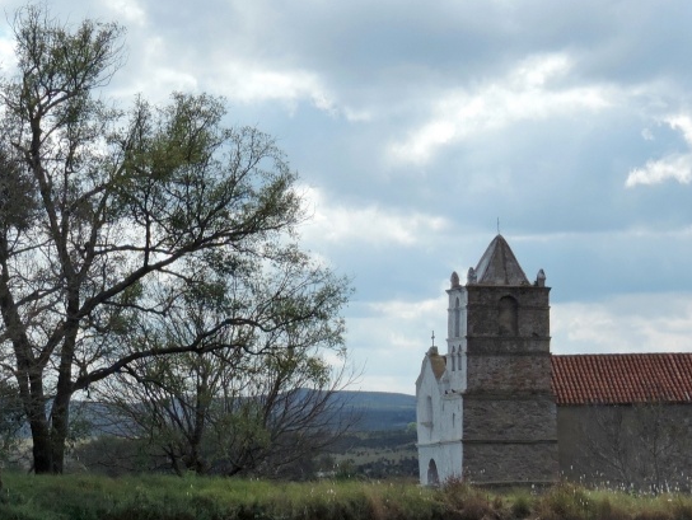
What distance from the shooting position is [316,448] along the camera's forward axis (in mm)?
38714

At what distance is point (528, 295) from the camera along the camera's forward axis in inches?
1847

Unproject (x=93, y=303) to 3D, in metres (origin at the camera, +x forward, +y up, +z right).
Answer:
(29.48, -0.89, -5.26)

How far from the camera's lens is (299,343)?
32.6 m

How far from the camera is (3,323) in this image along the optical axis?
90.3 ft

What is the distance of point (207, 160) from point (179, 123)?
4.10 feet

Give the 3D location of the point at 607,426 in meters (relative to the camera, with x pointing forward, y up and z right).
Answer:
(45.51, -5.25, 8.16)

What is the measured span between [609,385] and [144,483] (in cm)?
2240

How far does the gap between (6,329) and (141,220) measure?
514 centimetres

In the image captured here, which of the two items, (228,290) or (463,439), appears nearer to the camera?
(228,290)

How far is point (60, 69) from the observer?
101 ft

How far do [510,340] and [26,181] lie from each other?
2104 centimetres

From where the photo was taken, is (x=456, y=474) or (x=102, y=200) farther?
(x=456, y=474)

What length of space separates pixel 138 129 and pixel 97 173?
1.43 m

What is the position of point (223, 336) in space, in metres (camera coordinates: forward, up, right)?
(31.78, -1.70, -2.74)

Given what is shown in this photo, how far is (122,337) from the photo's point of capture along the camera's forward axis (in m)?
31.2

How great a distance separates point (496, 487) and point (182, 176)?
17.5 metres

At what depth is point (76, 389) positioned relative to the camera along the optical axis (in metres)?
30.8

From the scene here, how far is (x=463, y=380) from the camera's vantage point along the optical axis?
1821 inches

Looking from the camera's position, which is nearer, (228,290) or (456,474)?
(228,290)

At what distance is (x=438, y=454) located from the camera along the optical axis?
168 ft
